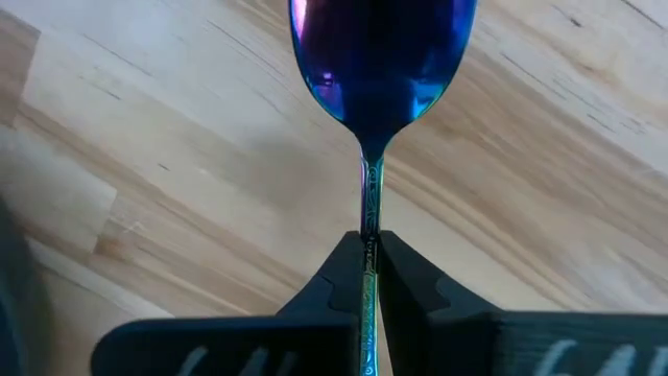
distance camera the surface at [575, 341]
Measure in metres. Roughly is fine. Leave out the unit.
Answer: 0.03
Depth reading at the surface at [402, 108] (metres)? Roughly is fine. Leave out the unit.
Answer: 0.09
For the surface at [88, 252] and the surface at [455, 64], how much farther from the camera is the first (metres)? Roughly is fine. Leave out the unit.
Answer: 0.06
